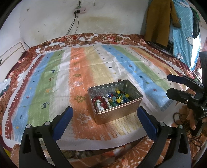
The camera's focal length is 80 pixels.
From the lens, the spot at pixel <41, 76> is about 13.7 inches away.
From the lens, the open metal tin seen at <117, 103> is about 10.2 inches away.
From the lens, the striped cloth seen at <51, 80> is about 13.1 inches away.
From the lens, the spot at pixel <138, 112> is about 4.0 inches away.
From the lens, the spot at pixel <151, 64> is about 22.4 inches away.
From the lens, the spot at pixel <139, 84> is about 14.2 inches away.
